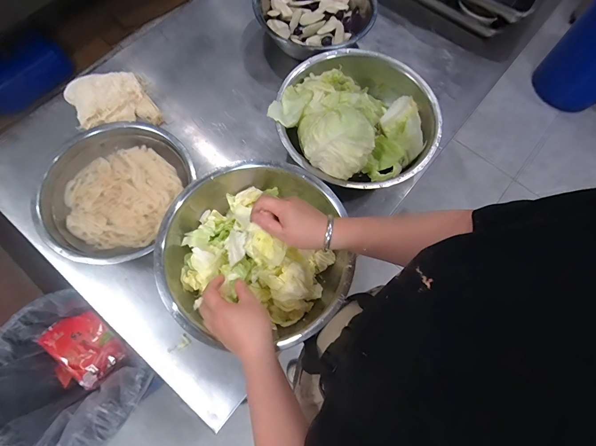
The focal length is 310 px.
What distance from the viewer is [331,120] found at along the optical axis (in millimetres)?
551

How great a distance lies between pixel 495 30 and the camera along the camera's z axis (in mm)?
888

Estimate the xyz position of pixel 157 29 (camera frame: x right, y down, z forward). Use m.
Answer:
(-0.381, -0.524, 0.830)

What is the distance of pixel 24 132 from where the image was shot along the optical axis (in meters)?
0.720

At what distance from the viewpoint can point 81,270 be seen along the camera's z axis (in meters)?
0.605

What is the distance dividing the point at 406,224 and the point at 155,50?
83.9cm

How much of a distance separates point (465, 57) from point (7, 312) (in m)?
1.995

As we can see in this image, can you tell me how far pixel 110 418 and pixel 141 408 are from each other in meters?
0.472

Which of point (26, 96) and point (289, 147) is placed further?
point (26, 96)

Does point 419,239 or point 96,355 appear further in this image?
point 96,355

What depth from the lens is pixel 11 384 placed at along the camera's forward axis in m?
0.888

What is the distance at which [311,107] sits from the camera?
2.059ft

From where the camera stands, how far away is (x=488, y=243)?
370 mm

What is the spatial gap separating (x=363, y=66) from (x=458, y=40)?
1.564 feet

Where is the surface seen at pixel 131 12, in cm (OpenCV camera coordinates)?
(-99.9, -126.5, 183.3)

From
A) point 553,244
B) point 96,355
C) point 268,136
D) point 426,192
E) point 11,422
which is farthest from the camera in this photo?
point 426,192

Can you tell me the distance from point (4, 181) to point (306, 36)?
776 millimetres

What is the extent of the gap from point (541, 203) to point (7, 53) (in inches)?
91.39

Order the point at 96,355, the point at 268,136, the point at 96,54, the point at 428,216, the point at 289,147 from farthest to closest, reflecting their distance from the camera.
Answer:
the point at 96,54 → the point at 96,355 → the point at 268,136 → the point at 289,147 → the point at 428,216

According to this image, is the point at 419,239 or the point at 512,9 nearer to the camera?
the point at 419,239

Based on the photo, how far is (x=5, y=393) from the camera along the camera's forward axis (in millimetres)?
873

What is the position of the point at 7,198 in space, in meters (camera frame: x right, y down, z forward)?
(-0.624, -0.053, 0.657)

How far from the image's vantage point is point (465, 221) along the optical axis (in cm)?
39.6
